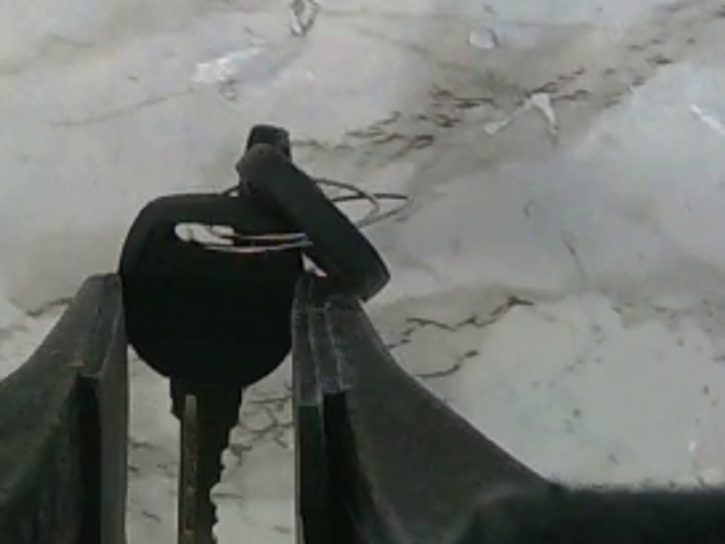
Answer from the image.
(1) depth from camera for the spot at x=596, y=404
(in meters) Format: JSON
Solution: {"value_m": 0.241}
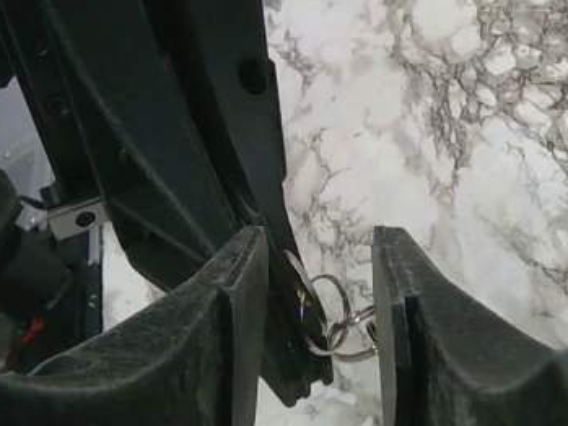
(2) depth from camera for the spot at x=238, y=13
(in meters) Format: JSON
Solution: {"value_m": 0.162}
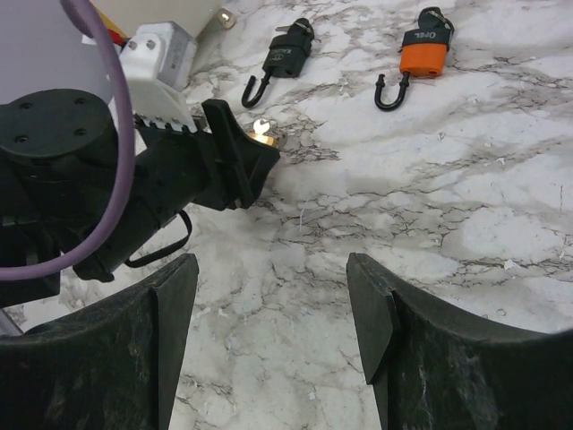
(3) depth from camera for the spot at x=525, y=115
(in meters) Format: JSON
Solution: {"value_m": 0.303}
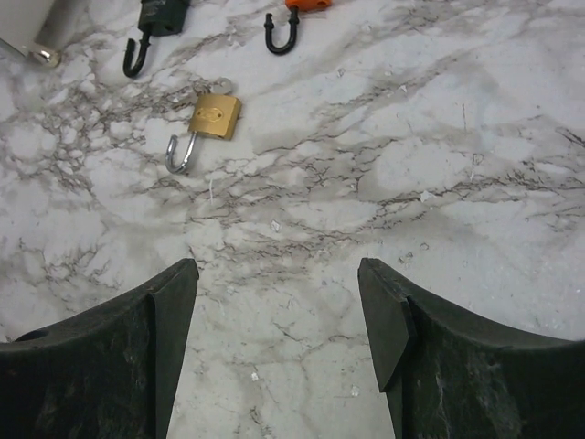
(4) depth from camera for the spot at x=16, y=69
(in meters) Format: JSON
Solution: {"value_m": 0.544}
